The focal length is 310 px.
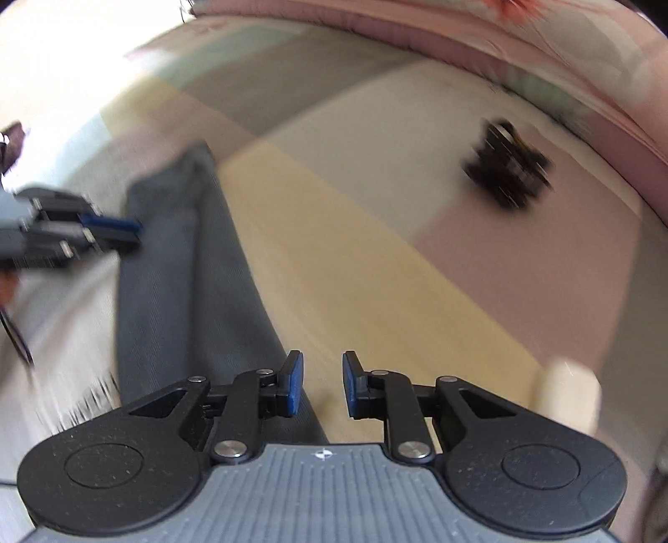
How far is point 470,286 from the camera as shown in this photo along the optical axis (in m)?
0.184

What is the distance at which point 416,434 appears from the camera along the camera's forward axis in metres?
0.063

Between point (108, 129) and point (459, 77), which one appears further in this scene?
point (108, 129)

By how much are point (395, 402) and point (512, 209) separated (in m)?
0.200

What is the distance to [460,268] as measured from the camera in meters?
0.190

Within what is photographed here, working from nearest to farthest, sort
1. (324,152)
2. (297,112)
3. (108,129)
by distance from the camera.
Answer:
(324,152) → (297,112) → (108,129)

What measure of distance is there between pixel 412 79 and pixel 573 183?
0.211 meters

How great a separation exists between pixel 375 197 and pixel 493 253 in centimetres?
9.4

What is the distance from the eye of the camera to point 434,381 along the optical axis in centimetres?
16.3

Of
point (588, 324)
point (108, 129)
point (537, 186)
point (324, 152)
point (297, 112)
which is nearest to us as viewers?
point (588, 324)

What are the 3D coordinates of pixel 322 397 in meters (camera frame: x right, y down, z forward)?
(-0.002, 0.061, 0.167)

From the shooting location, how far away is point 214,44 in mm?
432

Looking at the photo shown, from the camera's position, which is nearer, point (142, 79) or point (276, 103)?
point (276, 103)

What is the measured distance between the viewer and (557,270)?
181 millimetres

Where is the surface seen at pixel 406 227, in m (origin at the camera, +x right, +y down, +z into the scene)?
(0.056, -0.042, 0.207)

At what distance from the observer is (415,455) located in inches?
2.15

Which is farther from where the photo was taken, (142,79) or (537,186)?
(142,79)

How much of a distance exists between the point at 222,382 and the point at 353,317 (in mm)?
87

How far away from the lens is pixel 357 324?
0.182 m

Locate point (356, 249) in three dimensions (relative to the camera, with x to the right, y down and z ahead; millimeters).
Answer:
(20, -25, 203)

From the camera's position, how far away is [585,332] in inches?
6.23

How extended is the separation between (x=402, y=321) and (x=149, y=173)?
27.9 centimetres

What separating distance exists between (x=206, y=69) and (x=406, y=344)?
479mm
